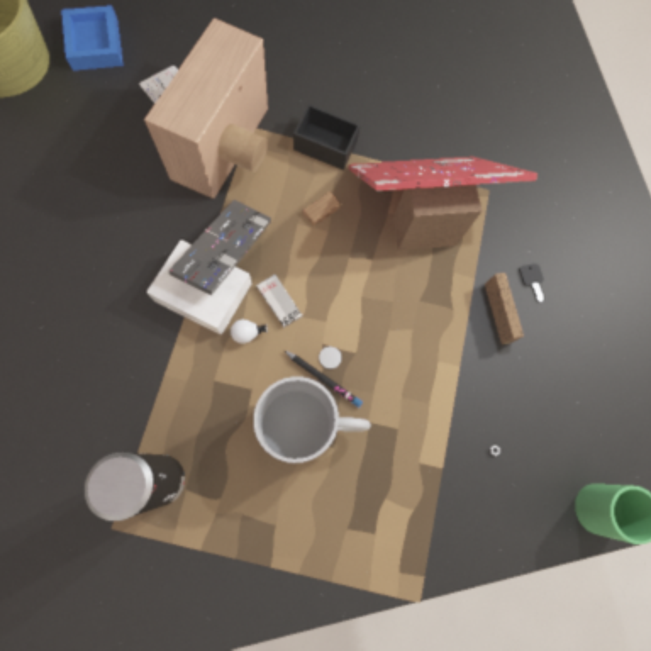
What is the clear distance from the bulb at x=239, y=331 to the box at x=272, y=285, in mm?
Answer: 17
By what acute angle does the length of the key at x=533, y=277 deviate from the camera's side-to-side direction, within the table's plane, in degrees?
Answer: 78
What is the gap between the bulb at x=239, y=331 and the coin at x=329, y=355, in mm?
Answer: 66
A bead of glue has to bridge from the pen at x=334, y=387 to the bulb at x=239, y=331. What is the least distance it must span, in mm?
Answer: 27
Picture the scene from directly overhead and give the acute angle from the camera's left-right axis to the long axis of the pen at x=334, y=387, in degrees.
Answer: 35
